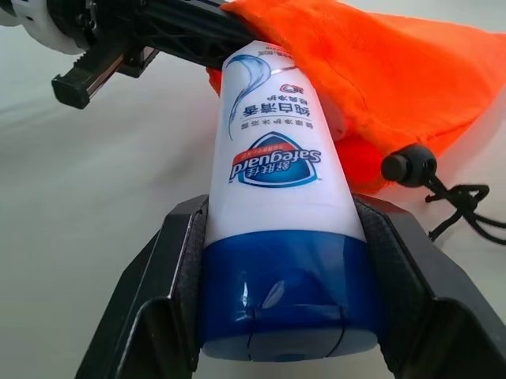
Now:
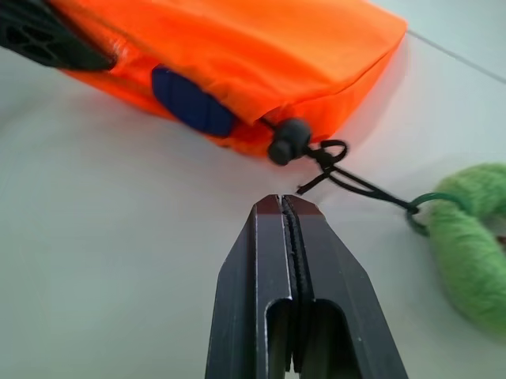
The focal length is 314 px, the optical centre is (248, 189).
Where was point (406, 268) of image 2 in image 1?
out of view
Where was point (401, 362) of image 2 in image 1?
on the gripper
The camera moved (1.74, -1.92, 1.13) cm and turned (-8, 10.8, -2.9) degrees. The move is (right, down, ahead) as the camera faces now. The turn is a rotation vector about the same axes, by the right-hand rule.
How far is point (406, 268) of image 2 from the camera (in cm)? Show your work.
Match in image 1: out of view, so can't triangulate
Estimated depth ≈ 12.3 cm
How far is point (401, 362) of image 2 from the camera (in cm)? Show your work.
Match in image 1: it moves with the camera, so can't triangulate
Estimated depth ≈ 5.3 cm
